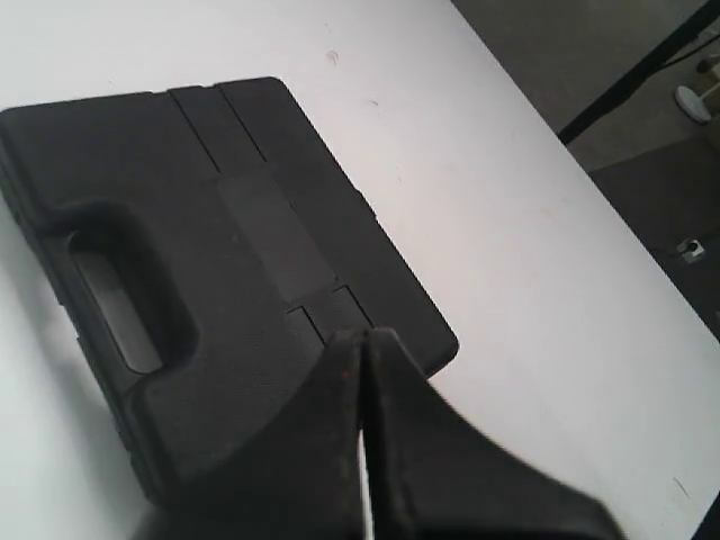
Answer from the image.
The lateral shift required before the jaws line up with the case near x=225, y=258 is 8.3 cm to the left.
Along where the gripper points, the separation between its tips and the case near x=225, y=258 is 21.6 cm.
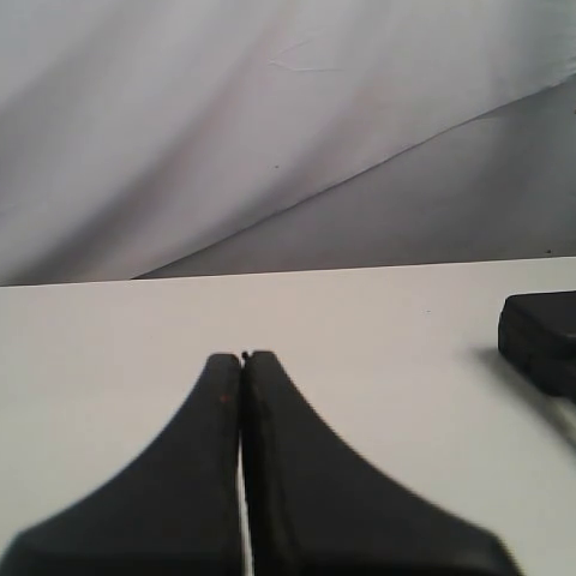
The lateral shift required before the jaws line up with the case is 25.3 cm to the right.
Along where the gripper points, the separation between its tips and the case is 31.3 cm.
